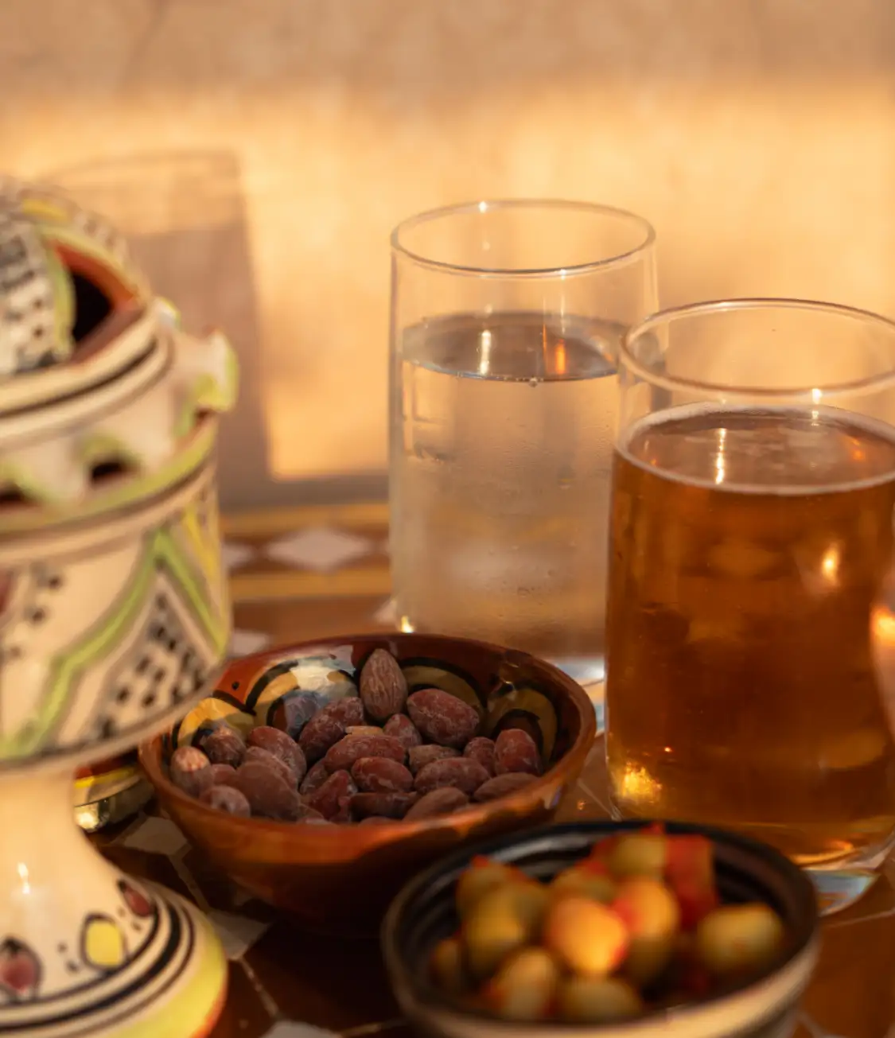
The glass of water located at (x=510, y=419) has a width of 0.063 m.
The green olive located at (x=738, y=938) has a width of 0.020 m.
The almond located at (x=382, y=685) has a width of 0.013 m.
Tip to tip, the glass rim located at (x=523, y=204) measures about 0.079 m.
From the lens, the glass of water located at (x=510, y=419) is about 0.688 m away.
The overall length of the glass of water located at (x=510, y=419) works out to 0.128 m.
